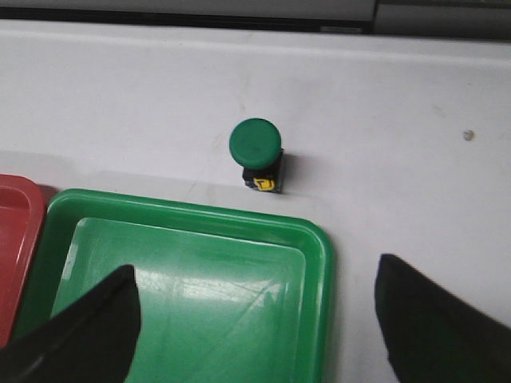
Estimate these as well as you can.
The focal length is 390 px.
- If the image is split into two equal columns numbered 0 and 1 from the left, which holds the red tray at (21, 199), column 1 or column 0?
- Column 0
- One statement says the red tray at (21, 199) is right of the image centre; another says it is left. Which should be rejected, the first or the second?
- The first
